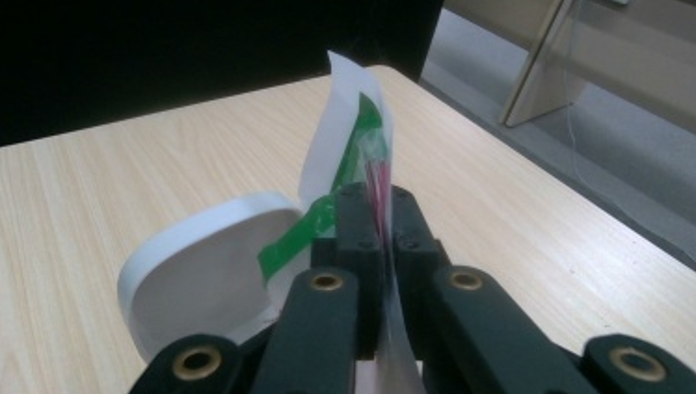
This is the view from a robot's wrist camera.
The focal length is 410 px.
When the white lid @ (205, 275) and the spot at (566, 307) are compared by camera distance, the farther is the spot at (566, 307).
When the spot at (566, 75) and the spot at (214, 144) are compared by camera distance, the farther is the spot at (566, 75).
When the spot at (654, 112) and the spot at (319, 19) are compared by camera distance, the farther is the spot at (654, 112).
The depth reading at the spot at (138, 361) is 0.27 m.
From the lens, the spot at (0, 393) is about 0.24 m away.
